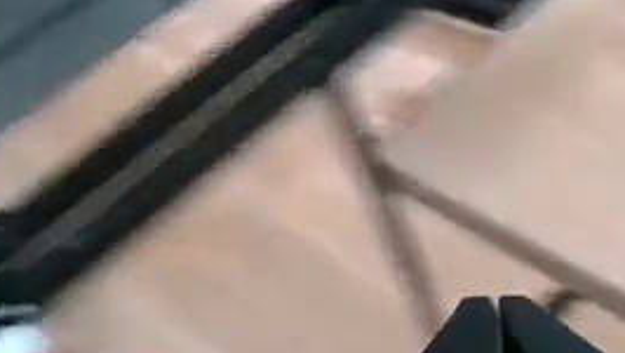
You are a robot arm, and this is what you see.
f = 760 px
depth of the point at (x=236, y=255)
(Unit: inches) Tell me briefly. Seen from the camera, the point at (x=236, y=255) lies at a depth of 16.5 in.
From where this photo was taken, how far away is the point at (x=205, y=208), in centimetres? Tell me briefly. The point at (x=205, y=208) lies at roughly 45.7 cm from the camera.
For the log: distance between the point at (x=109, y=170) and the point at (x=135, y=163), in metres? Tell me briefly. distance from the point at (x=109, y=170) to the point at (x=135, y=163) is roughly 0.016 m
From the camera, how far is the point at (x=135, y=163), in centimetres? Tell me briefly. The point at (x=135, y=163) lies at roughly 49.0 cm from the camera.
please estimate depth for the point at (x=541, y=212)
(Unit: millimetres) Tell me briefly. From where the picture was taken, the point at (x=541, y=212) is about 176 mm away.
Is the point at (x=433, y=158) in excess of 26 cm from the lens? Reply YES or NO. NO.
